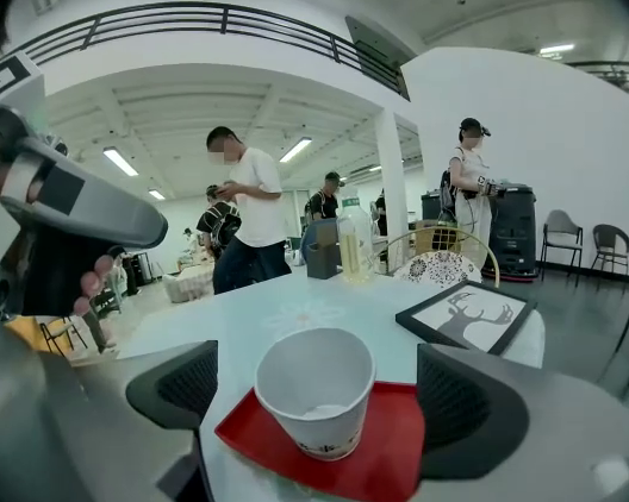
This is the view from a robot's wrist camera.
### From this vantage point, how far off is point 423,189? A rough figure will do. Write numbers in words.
four hundred thirty-eight centimetres

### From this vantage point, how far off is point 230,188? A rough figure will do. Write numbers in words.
ninety-one centimetres

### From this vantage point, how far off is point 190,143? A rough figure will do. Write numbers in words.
two hundred fifty-six centimetres

